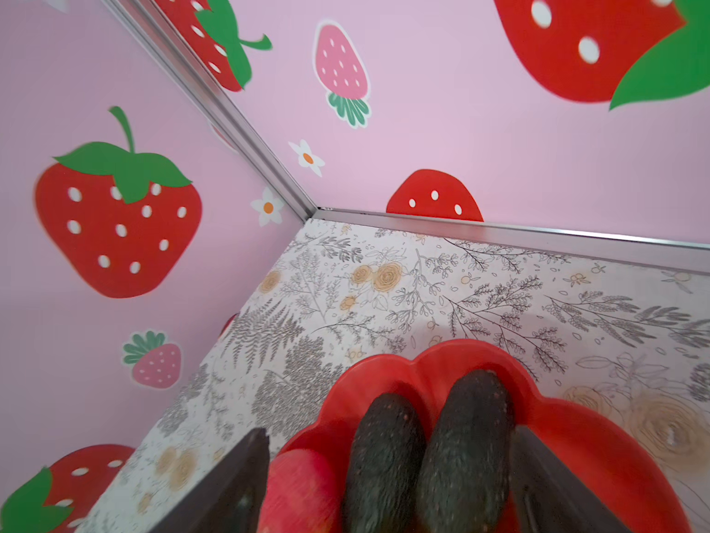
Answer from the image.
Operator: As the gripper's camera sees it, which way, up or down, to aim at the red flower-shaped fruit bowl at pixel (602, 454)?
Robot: down
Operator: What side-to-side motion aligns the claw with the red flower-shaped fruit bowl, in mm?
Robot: 108 mm to the right
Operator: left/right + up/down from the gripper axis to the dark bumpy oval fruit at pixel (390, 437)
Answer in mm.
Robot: 3 mm to the right and 99 mm down
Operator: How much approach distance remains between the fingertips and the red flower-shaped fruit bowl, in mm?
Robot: 36 mm
